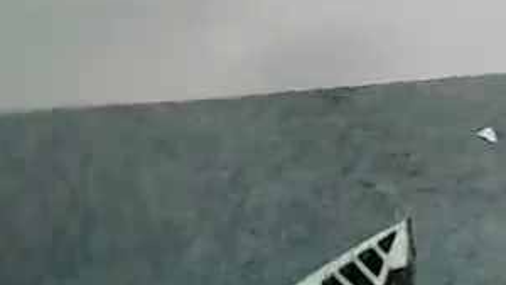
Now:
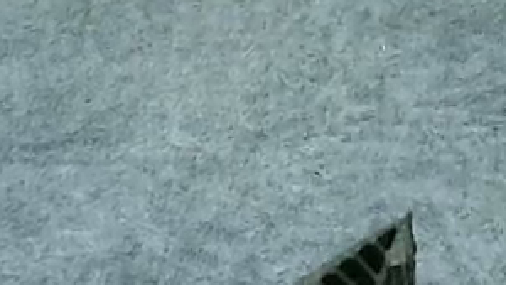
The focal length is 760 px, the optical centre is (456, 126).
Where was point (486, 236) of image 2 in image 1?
out of view
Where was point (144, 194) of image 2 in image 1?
out of view
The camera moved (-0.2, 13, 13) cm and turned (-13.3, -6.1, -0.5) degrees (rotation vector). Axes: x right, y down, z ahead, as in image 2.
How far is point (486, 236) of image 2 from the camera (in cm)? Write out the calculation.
Match in image 1: out of view, so can't triangulate
Depth by eye ≈ 21.2 cm
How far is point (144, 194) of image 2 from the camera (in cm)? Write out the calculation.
Match in image 1: out of view, so can't triangulate
Depth by eye ≈ 22.8 cm
